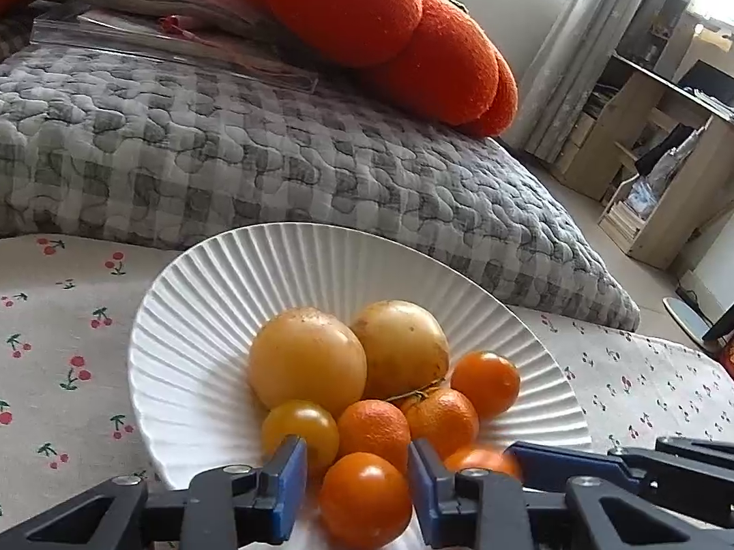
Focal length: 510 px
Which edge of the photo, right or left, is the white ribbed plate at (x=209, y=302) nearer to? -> left
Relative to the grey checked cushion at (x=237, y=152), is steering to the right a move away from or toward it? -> away from
